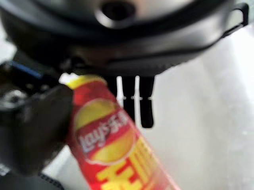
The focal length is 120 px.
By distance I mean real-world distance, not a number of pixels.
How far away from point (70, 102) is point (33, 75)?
81 millimetres

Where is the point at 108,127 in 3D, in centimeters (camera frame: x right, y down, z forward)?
(-1.1, 1.9, 7.6)

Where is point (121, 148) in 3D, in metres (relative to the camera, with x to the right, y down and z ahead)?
(-0.003, 0.031, 0.075)

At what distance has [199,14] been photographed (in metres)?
0.045

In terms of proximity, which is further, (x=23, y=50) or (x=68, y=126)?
(x=68, y=126)

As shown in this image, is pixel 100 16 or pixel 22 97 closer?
pixel 100 16

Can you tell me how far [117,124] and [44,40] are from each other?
58 millimetres

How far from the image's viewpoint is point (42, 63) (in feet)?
0.192

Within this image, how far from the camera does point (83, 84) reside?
8.4 cm

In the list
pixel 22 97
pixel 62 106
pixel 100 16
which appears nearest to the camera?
pixel 100 16

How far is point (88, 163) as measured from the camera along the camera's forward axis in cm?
7.3

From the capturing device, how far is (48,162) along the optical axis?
6.5 centimetres

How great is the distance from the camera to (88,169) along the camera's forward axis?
73 mm

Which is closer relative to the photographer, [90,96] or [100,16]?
[100,16]

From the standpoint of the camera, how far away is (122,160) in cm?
7.5

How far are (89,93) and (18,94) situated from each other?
0.249ft

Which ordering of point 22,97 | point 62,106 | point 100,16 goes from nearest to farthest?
1. point 100,16
2. point 62,106
3. point 22,97

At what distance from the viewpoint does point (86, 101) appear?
79 millimetres

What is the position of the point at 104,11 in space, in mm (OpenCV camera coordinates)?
(-8, -31, 42)

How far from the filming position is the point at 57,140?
6.8cm

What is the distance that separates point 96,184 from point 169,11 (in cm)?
9.5

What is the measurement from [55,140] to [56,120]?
0.012m
